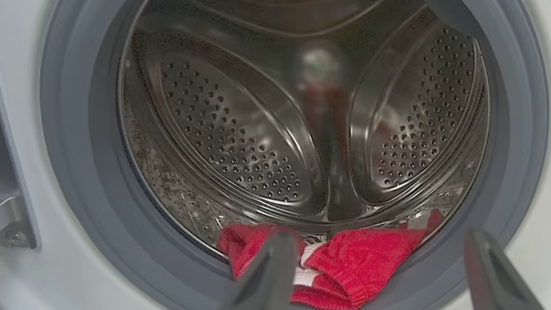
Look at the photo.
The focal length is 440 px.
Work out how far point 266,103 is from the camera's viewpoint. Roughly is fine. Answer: Depth: 68 cm.
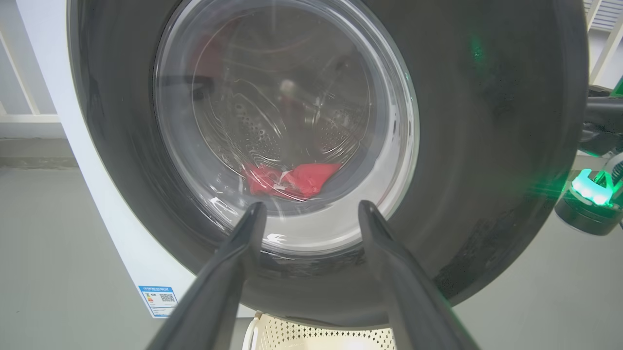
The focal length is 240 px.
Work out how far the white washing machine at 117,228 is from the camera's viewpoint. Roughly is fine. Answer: Depth: 39 cm.
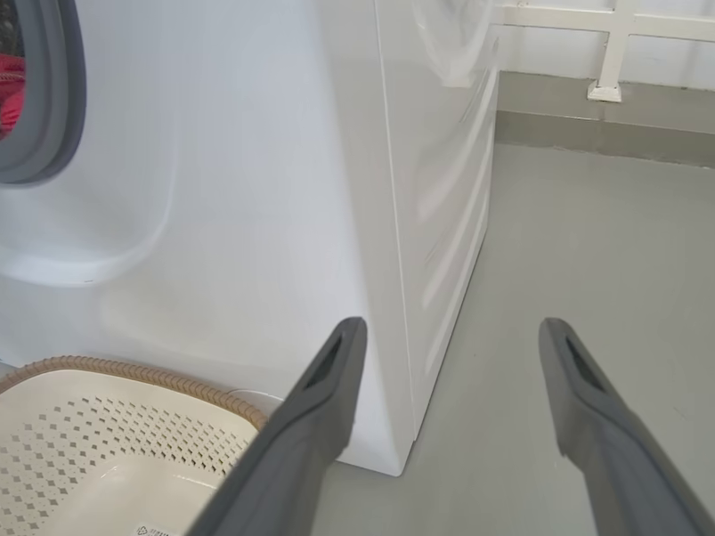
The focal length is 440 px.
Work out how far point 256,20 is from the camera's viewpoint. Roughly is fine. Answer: Depth: 17 cm.
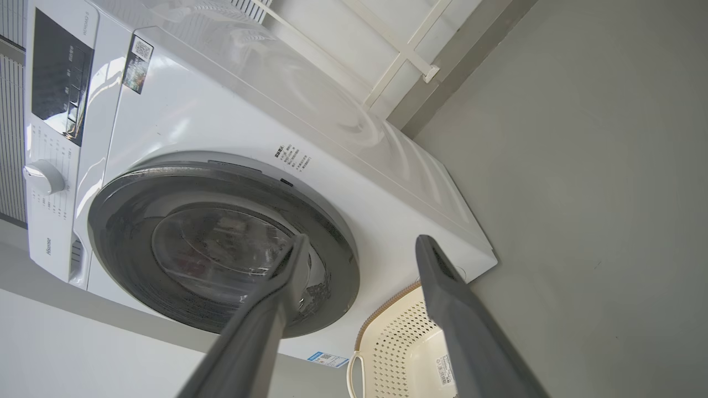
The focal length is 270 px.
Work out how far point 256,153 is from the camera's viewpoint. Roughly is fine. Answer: Depth: 40 cm.
